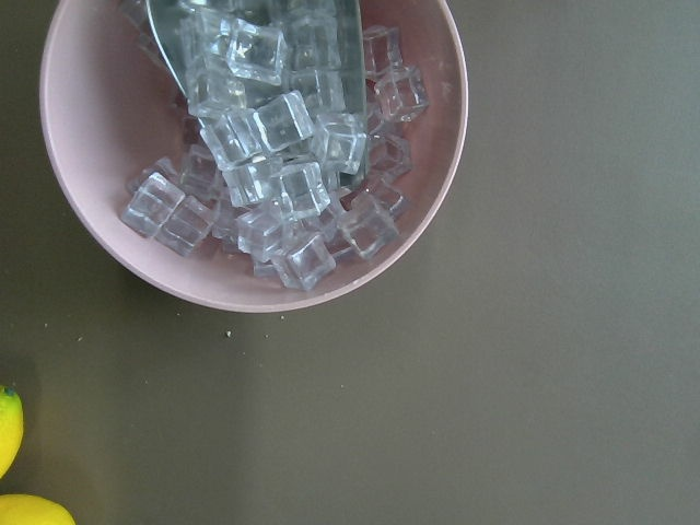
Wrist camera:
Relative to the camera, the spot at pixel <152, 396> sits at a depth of 13 inches.
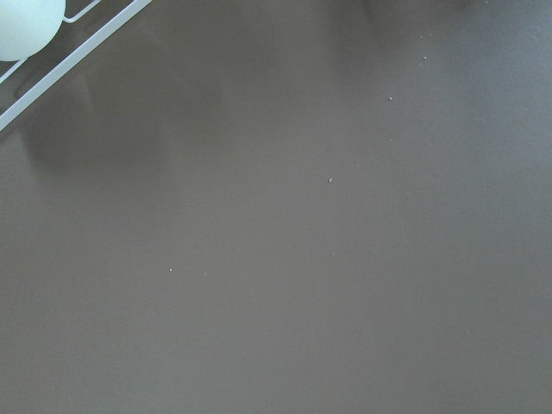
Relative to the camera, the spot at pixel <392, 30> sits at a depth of 14 inches.
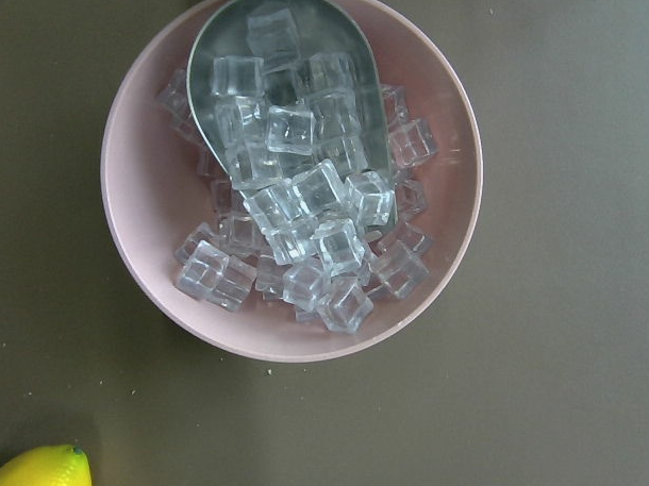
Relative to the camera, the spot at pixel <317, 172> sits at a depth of 10 inches.
